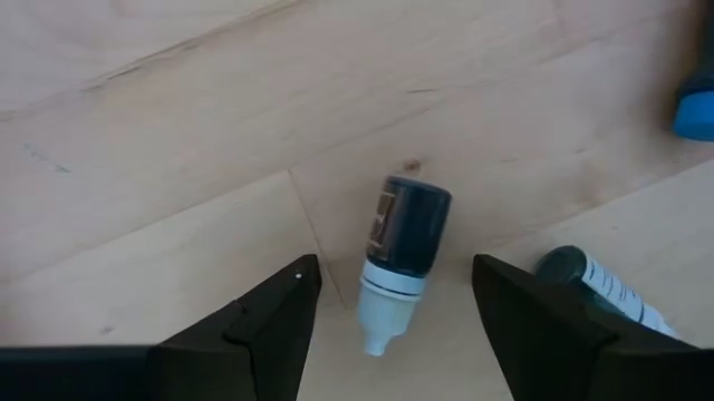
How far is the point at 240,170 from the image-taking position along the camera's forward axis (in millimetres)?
111

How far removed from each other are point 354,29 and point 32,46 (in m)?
0.098

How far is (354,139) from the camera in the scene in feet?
0.362

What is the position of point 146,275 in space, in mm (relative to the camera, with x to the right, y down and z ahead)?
(-67, 22, 112)

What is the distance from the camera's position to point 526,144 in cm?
11.0

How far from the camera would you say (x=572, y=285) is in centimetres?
10.2

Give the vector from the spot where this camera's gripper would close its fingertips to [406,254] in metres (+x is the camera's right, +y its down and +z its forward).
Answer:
(0.002, -0.005, -0.012)

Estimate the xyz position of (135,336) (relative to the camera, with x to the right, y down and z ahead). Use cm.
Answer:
(-7.1, 4.2, 11.3)

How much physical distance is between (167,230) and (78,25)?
2.68 inches

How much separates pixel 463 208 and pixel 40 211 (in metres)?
0.132

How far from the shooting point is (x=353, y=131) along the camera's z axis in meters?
0.110

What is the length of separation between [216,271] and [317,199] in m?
0.039

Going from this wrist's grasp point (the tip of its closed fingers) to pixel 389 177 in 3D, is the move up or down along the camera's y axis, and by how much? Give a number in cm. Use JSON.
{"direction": "up", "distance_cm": 2.7}

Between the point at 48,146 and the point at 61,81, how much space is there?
0.020 m

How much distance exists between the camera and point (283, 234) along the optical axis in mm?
112

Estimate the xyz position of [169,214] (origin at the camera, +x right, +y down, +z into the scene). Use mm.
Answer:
(-59, 3, 111)

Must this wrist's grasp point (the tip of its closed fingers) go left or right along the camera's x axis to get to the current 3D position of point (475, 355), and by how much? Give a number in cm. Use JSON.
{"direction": "right", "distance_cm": 2.6}

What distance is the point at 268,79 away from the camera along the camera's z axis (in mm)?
110

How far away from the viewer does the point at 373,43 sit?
0.109m

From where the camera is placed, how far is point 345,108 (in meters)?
0.110

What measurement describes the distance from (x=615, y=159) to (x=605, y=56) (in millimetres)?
32

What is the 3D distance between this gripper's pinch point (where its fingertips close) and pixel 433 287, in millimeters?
15
